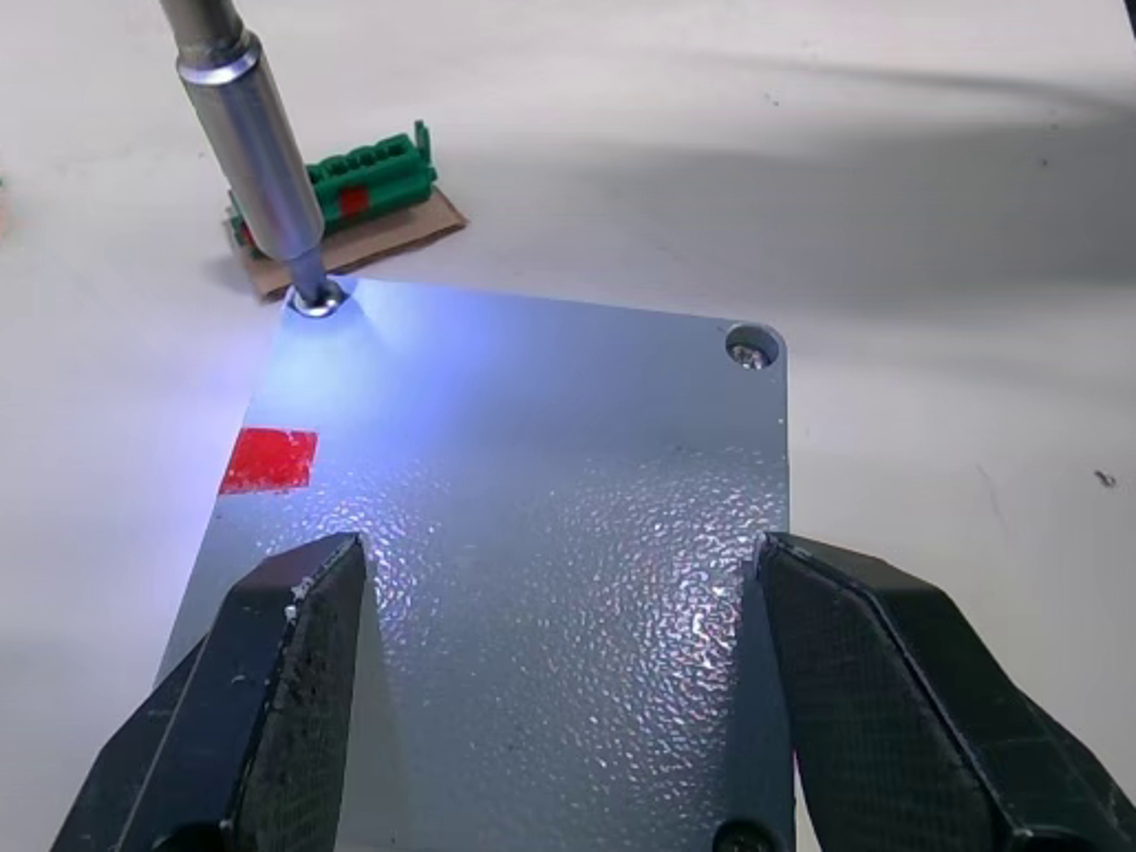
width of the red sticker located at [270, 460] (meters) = 0.011
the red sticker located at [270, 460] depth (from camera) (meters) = 0.112
